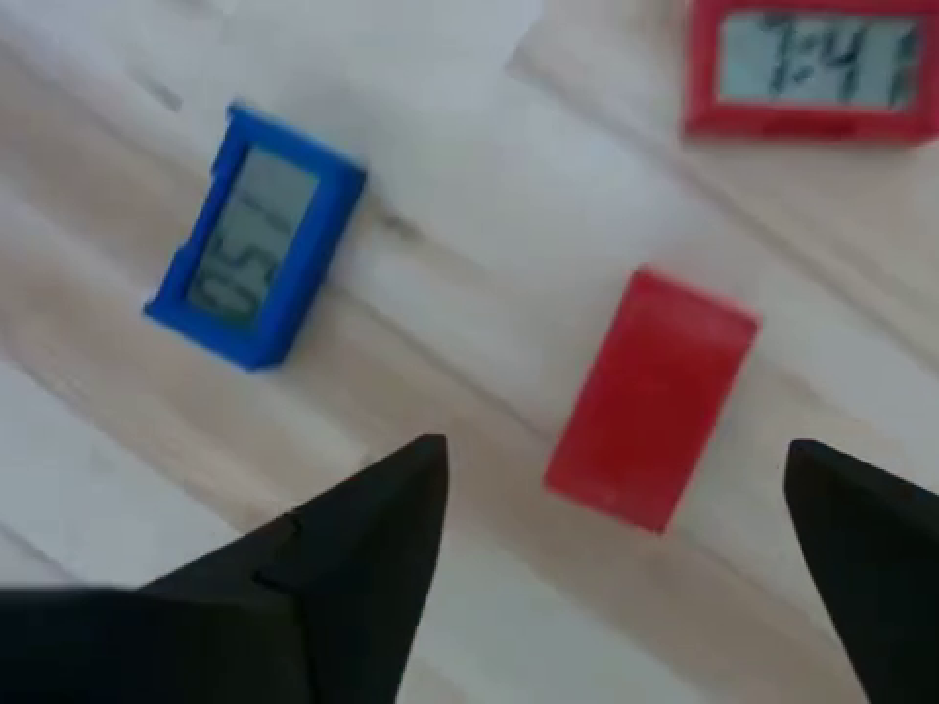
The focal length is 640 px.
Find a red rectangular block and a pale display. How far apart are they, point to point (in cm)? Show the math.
Red rectangular block: pixel (652, 397), depth ≈ 16.2 cm
Pale display: pixel (257, 235), depth ≈ 16.2 cm
Offset across the image ≈ 11.0 cm
Depth offset = 16.2 - 16.2 = 0.0 cm
Distance = √(offset across the image² + depth offset²) = √(11.0² + 0.0²) = 11.0 cm
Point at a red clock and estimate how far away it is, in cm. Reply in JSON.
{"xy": [824, 69], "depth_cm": 15.4}
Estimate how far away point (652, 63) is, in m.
0.165
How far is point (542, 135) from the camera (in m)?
0.169
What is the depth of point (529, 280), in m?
0.173
